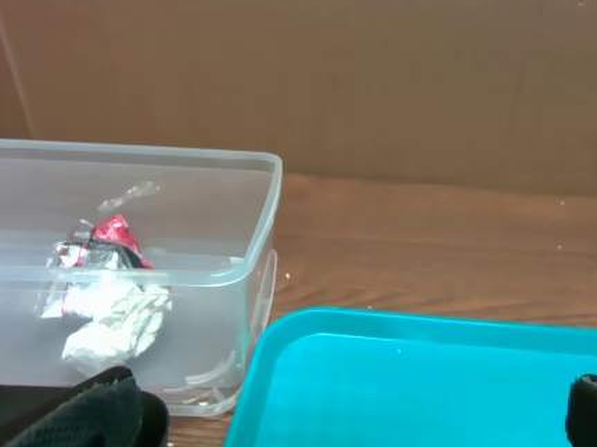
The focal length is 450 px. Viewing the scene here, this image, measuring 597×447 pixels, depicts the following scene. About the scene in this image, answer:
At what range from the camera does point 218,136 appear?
616 mm

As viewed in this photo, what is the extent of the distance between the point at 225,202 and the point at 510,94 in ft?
1.25

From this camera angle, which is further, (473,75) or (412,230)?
(473,75)

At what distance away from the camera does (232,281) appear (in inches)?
9.44

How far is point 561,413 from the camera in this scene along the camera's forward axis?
0.901ft

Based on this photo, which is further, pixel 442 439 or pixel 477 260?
pixel 477 260

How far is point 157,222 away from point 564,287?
15.13 inches

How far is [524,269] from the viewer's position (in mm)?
422

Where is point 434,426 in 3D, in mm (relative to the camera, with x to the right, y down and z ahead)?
(85, 128, 270)

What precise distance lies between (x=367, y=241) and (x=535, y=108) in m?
0.29

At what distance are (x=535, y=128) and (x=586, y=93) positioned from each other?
0.07 meters

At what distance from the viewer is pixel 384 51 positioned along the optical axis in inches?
21.04

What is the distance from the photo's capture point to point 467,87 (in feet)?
1.76

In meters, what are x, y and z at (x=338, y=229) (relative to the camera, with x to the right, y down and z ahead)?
(0.045, 0.006, 0.491)

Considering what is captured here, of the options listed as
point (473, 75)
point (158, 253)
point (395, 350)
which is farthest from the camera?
point (473, 75)

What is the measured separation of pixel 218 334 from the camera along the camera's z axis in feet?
0.84

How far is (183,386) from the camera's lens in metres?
0.28

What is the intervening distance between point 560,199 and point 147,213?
50.3 centimetres

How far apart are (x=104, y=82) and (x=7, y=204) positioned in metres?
0.24

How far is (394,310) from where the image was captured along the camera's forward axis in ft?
1.22

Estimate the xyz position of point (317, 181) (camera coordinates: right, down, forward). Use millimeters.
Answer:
(27, -55, 603)

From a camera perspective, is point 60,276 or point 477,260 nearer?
point 60,276

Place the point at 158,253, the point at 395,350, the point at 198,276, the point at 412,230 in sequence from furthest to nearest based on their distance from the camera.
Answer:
the point at 412,230 > the point at 158,253 > the point at 395,350 > the point at 198,276
